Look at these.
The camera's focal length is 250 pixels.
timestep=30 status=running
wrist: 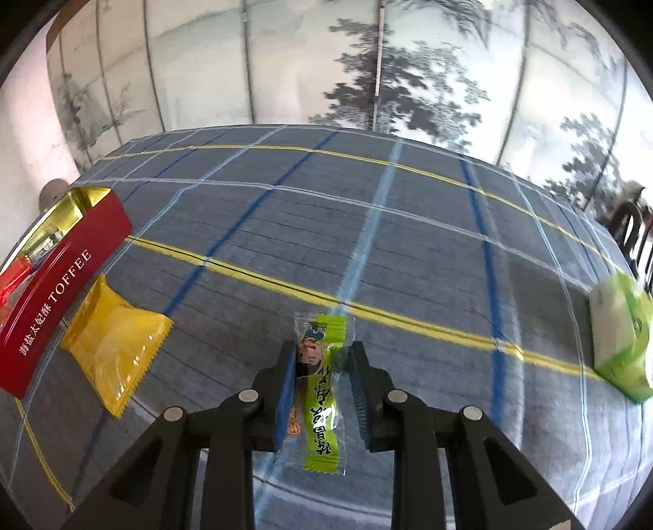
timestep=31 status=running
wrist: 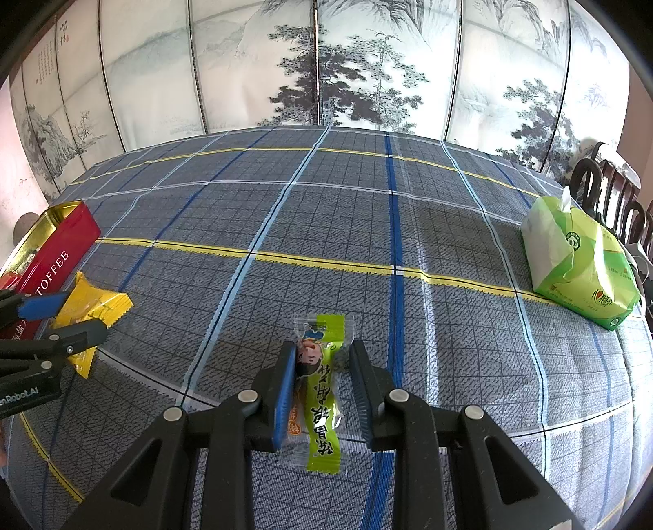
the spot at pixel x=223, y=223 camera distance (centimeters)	20.4
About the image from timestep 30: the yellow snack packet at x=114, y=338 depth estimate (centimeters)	11.2
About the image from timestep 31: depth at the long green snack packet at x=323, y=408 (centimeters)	9.7
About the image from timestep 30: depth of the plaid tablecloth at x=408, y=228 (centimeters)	19.7
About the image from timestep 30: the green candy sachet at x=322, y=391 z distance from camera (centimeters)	9.9
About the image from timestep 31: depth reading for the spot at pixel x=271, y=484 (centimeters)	8.3
